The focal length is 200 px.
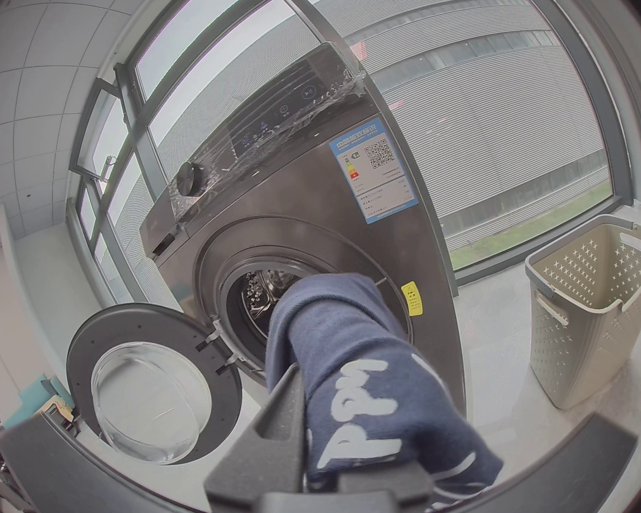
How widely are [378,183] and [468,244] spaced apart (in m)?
0.987

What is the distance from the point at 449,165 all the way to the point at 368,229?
34.98 inches

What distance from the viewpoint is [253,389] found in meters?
0.496

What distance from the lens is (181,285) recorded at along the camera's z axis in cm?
41.6

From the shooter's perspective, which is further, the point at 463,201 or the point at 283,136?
the point at 463,201

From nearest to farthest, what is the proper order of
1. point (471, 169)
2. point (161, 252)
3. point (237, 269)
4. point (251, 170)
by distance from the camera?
point (251, 170)
point (237, 269)
point (161, 252)
point (471, 169)

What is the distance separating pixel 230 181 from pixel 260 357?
15.69 inches

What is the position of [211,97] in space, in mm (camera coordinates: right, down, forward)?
(-686, -1016, 962)

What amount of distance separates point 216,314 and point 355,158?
431 millimetres

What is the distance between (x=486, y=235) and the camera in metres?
0.866

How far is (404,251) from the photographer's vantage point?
0.243 meters

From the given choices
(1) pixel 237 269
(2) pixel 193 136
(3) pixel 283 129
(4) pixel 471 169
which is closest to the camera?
(3) pixel 283 129

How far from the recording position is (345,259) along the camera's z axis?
0.276 metres

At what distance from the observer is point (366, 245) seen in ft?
0.838

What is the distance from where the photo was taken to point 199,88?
3.131 ft

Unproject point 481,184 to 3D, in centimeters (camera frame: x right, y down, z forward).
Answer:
(79.0, -35.2, 79.4)

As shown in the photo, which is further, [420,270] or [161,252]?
[161,252]

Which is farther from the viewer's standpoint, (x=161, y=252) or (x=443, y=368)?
(x=161, y=252)

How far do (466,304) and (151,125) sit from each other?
2.477m

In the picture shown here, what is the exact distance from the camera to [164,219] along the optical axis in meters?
0.344

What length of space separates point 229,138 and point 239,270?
21.6 cm

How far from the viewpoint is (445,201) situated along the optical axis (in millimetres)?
878

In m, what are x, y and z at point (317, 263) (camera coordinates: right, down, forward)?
(-0.004, 0.011, 0.296)
